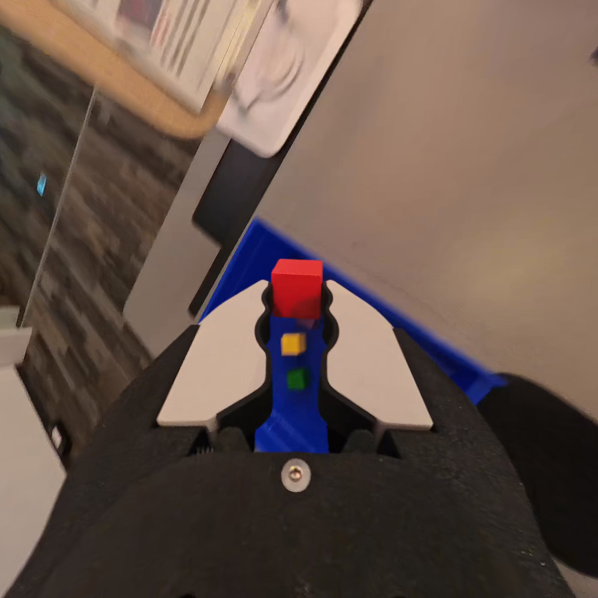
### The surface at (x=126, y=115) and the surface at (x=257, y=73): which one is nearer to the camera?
surface at (x=257, y=73)

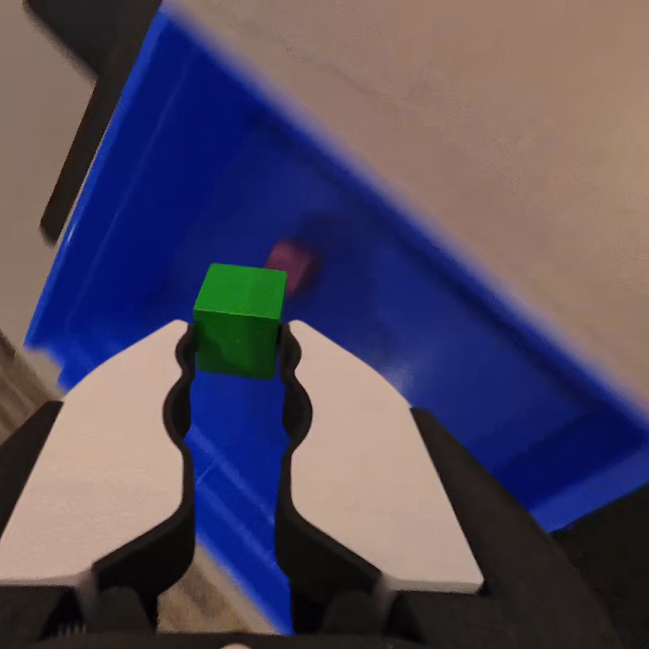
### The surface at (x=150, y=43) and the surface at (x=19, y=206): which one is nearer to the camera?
surface at (x=150, y=43)

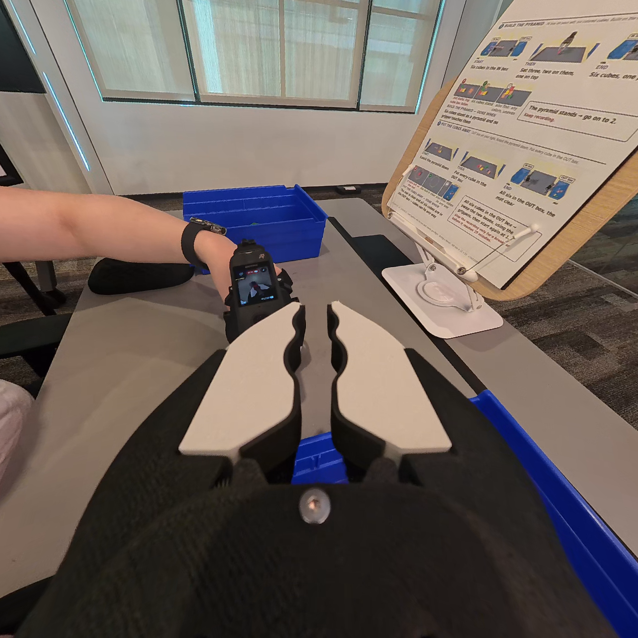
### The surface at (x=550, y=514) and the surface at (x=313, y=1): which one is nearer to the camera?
surface at (x=550, y=514)

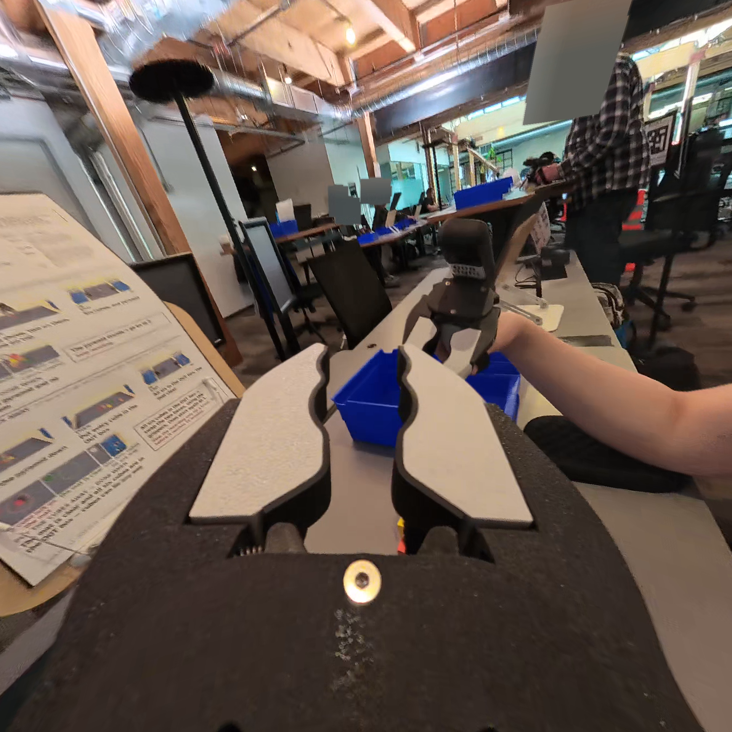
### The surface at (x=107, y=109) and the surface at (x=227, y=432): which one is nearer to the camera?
surface at (x=227, y=432)

